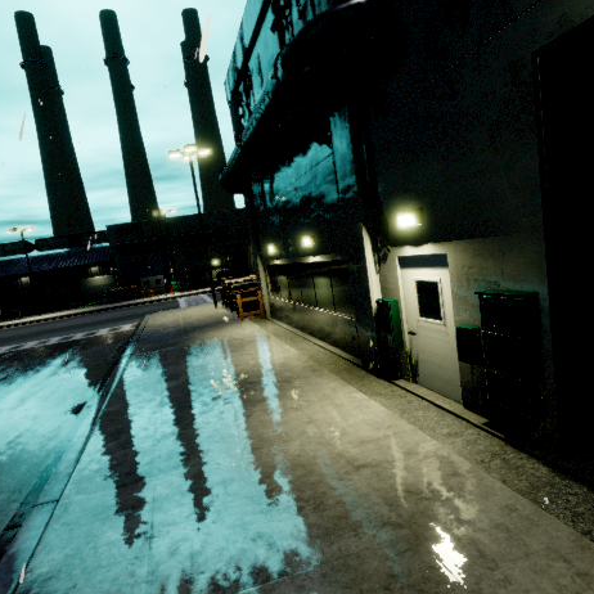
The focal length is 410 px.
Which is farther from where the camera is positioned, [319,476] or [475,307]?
[475,307]

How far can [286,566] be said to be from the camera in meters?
3.69

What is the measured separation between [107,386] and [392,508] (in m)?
8.82

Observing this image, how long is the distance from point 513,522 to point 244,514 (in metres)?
2.69

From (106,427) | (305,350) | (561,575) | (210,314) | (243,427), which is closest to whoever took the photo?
(561,575)

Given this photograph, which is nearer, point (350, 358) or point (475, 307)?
point (475, 307)

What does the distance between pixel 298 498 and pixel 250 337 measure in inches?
404

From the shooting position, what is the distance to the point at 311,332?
13.7 m

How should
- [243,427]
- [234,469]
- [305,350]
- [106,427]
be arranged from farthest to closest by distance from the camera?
[305,350] → [106,427] → [243,427] → [234,469]

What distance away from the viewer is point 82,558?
4103mm

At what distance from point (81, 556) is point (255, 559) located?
1.91 metres

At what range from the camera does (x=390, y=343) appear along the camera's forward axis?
826cm

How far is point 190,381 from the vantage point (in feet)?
33.4

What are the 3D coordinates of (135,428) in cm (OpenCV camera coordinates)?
(-303, 247, 749)

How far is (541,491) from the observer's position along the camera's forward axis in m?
4.54

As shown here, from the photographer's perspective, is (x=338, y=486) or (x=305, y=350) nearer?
(x=338, y=486)

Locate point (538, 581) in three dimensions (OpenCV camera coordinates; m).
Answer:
(1.86, 2.21, 3.25)

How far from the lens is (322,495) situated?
4701 millimetres

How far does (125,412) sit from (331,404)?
4430 mm

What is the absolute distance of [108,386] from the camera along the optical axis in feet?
35.1

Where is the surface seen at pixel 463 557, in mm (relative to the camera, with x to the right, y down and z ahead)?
(1424, 2239, 3574)

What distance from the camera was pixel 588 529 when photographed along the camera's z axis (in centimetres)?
394

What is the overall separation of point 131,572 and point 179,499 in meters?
1.16
